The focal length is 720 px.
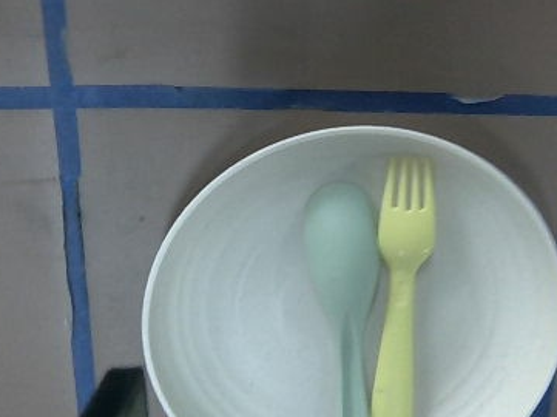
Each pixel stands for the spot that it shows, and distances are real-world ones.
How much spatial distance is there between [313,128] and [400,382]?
13.4 cm

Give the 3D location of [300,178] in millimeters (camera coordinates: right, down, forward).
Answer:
(10, -14, 337)

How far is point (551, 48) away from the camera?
0.323 meters

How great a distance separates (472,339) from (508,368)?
2.3cm

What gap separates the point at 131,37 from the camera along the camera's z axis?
31.5cm

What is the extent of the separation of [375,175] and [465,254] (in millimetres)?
63

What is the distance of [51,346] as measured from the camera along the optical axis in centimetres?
36.2

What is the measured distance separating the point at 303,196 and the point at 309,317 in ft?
0.213

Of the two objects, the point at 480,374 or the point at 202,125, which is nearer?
the point at 202,125

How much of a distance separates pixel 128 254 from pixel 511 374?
20.1 centimetres

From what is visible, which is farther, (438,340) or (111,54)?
(438,340)

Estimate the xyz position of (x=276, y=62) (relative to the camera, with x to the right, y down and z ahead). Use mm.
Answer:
(-1, -65, 321)

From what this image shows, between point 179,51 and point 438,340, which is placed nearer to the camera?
point 179,51

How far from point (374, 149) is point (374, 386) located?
0.407 ft

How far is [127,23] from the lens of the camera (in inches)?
12.33

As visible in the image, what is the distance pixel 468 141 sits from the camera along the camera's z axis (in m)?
0.338

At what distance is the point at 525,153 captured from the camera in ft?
1.116

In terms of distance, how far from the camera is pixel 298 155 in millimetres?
331

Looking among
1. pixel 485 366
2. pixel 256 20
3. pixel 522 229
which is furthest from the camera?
pixel 485 366

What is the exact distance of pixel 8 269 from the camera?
348mm

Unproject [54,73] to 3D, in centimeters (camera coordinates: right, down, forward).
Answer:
(-9.7, -5.9, 31.9)

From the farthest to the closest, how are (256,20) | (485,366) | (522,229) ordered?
(485,366) → (522,229) → (256,20)

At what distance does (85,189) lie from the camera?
33.7 centimetres
